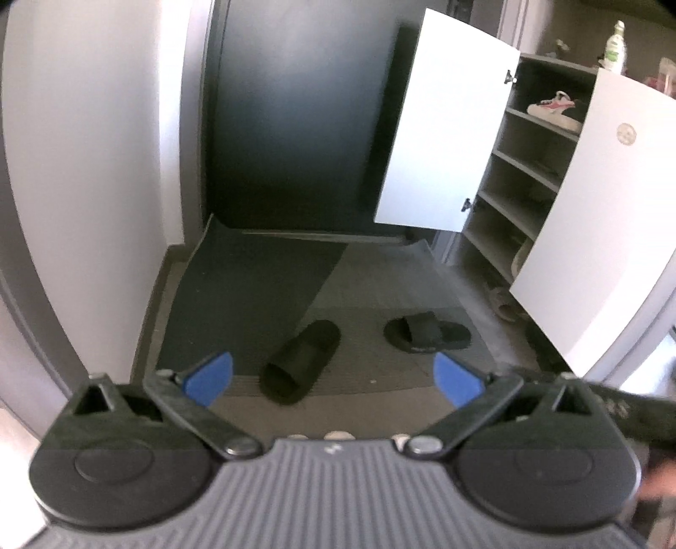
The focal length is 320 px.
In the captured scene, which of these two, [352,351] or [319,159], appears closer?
[352,351]

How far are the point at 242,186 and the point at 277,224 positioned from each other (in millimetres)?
214

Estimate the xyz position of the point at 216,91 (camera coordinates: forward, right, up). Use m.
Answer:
(0.878, -0.416, 0.651)

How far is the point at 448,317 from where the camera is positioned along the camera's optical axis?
1013mm

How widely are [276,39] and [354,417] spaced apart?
116.7 cm

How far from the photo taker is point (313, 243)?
1.210 meters

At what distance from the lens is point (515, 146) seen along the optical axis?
971 millimetres

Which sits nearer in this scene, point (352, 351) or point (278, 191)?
point (352, 351)

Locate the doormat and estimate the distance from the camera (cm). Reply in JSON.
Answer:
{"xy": [380, 279], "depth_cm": 110.7}

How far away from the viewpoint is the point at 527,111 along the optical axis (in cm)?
79.3

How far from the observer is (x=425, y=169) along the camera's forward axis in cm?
100.6

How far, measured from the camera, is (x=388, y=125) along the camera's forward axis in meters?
1.063

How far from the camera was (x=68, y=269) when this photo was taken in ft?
1.142

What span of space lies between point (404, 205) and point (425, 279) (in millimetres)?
289

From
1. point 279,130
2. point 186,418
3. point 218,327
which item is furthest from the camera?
point 279,130

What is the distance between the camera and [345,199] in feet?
3.985

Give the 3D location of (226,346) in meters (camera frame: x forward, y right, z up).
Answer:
(0.778, -0.293, -0.174)

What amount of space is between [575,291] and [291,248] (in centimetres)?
96.2
